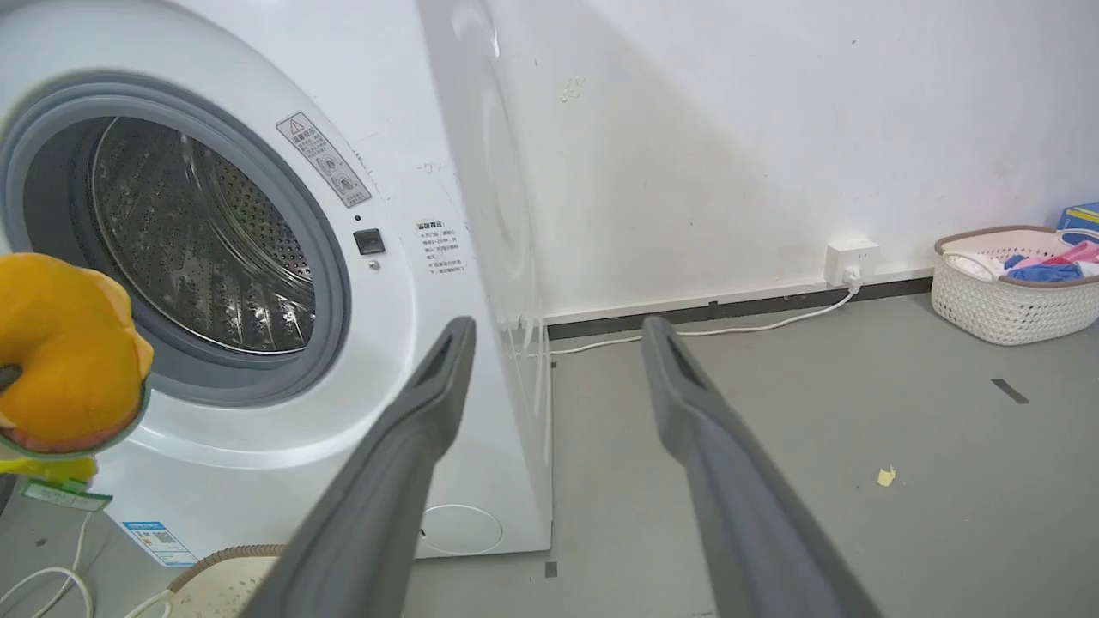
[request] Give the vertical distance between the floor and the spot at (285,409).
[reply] 305 mm
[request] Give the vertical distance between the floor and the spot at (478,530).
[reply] 89 mm
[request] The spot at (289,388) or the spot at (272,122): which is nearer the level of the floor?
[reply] The spot at (289,388)
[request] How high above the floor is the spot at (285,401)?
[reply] 316 mm
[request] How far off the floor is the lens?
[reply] 593 mm
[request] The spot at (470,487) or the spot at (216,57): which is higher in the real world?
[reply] The spot at (216,57)
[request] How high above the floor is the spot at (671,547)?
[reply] 0 mm
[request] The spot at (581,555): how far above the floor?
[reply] 0 mm
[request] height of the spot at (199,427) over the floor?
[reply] 294 mm
